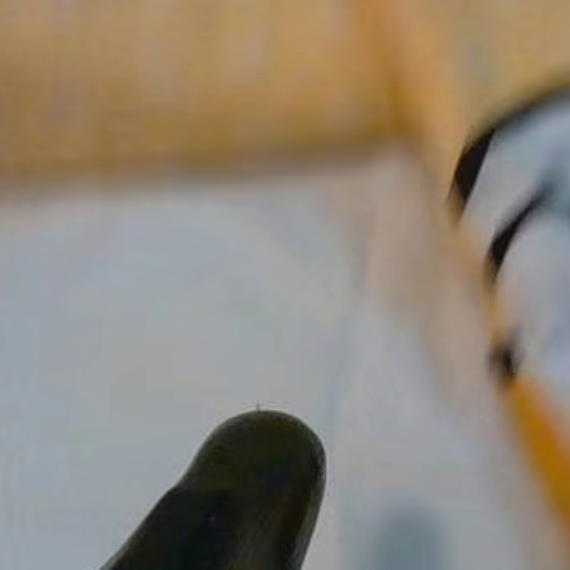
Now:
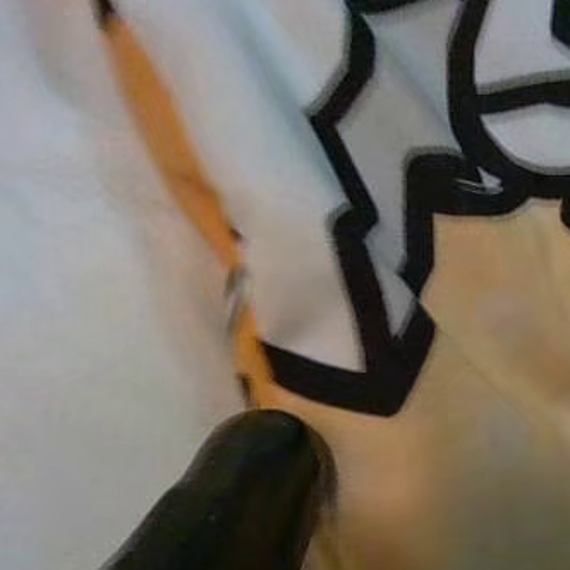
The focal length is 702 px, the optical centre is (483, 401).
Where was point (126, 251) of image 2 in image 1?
[542, 568]
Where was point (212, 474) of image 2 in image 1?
on the gripper
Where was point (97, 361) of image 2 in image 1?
out of view
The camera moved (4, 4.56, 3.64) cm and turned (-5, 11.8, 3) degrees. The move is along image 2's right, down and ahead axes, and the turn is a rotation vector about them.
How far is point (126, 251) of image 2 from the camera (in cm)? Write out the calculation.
In image 1: (542, 568)
Lens distortion: small
With the camera's turn undone = (542, 568) rotated by (5, -11.8, -3) degrees = (404, 505)
Disparity in x = 404 - 126 = 278 px
Pixels from centre = 404 - 483 = -79 px
Depth = (focal length * move right - pixels from centre * move ahead) / disparity = (702 * 4 - (-79) * 3.64) / 278 = (2808 - (-287.56)) / 278 = 3095.56 / 278 = 11.1 cm
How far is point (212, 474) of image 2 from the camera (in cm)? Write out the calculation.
In image 1: it moves with the camera, so can't triangulate
Depth ~ 8.0 cm
